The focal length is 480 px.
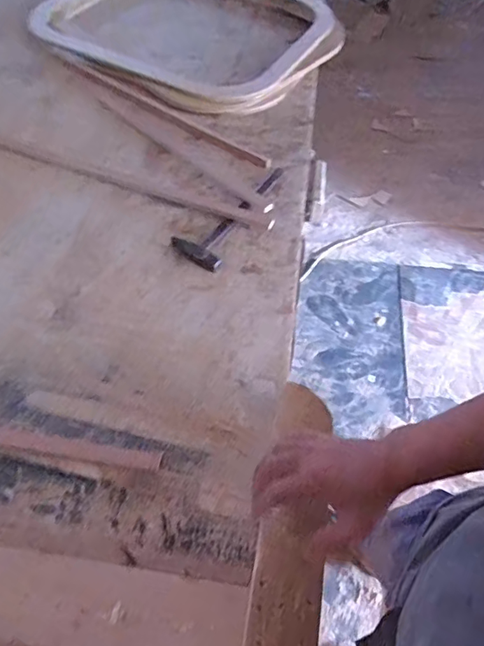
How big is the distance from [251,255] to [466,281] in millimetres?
1186

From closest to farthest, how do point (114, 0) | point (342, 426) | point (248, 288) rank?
point (248, 288) → point (114, 0) → point (342, 426)

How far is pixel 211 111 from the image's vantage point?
1.029m

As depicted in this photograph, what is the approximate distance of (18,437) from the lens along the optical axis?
63.3 cm

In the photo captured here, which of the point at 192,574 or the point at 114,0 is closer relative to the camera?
the point at 192,574

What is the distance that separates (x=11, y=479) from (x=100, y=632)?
22.4 centimetres

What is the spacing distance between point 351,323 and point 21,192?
1.110m

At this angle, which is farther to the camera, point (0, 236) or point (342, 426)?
point (342, 426)

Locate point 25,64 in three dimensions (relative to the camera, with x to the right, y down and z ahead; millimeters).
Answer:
(-502, -598, 1118)

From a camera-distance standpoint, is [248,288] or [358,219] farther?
[358,219]

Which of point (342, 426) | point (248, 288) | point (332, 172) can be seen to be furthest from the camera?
point (332, 172)

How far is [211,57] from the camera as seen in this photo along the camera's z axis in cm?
121.1

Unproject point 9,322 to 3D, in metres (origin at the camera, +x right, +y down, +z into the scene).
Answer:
(-0.360, -0.001, 0.746)

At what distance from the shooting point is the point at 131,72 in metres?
1.060

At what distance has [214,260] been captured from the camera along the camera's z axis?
79.6cm

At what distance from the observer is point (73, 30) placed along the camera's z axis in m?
1.151

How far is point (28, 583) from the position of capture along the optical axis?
518mm

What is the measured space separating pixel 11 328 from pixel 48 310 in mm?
59

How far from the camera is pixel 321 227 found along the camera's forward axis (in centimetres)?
190.8

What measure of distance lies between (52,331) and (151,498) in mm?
302

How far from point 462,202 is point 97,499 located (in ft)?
6.230

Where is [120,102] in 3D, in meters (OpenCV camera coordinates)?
(-0.259, -0.469, 1.030)

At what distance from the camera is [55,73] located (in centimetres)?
109.3
